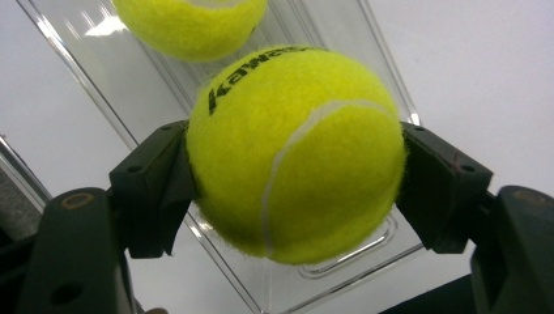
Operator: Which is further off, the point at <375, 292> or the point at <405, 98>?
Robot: the point at <375, 292>
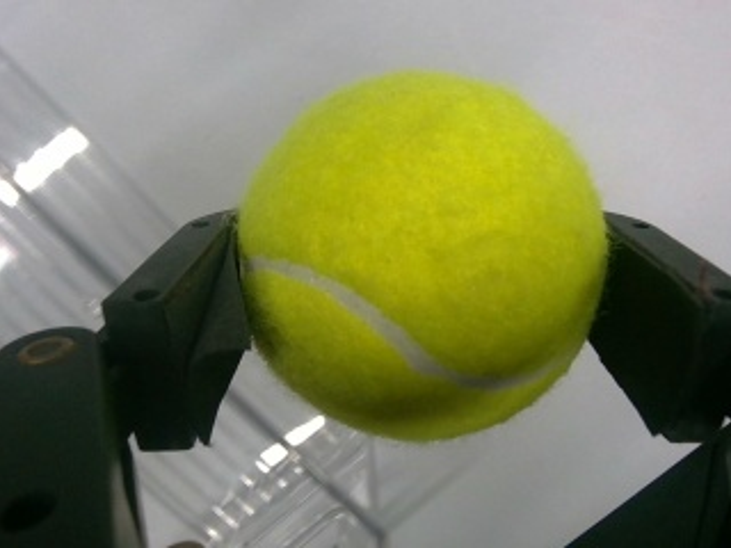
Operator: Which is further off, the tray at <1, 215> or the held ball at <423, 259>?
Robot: the tray
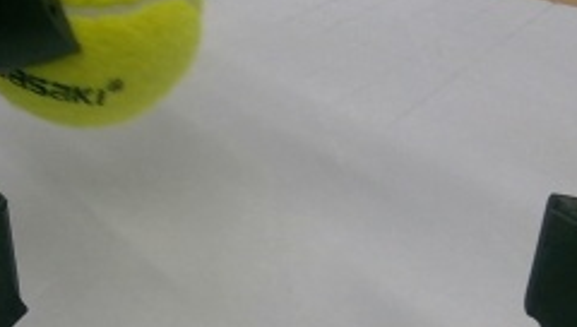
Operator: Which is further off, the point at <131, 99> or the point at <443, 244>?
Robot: the point at <443, 244>
